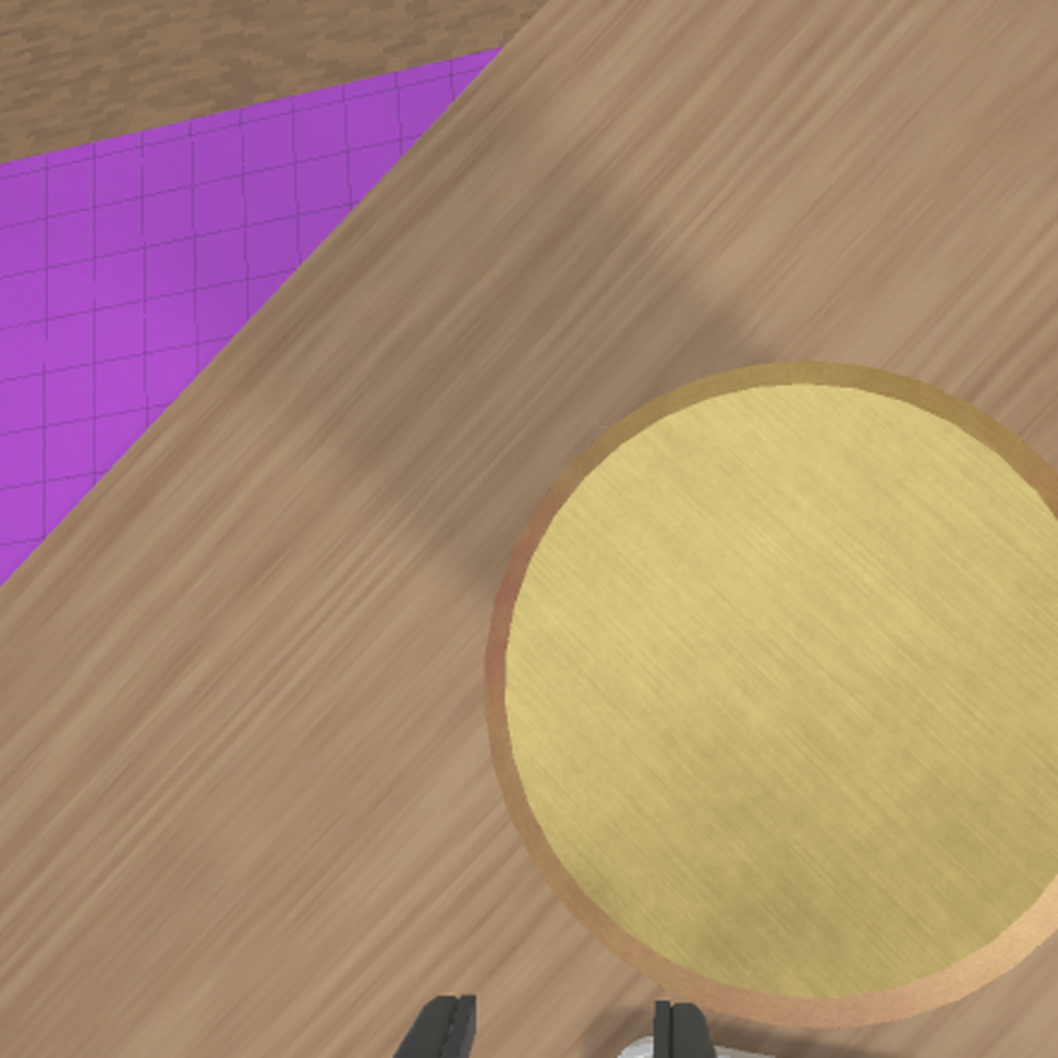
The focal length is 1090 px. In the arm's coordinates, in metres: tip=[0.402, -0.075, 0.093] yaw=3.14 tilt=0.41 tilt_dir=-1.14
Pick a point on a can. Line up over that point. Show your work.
Can: pixel (815, 695)
Where the gripper would land: (725, 849)
Error right in the image ≈ 0.024 m
Error up in the image ≈ 0.032 m
Image right, in the arm's axes = (cos(yaw), sin(yaw)) = (cos(3.14), sin(3.14)) = (-1.000, 0.002)
Image up, in the arm's axes = (-sin(yaw), cos(yaw)) = (-0.002, -1.000)
Move = error right × image right + error up × image up = 0.024 × (-1.000, 0.002) + 0.032 × (-0.002, -1.000) = (-0.024, -0.032) m
New position = tip + move = (0.402, -0.075) + (-0.024, -0.032) = (0.378, -0.107) m
Length of the move = √((-0.024)² + (-0.032)²) = 0.040 m
Lined up before the move (within 0.02 m)? 0.040 ≥ 0.02, so no
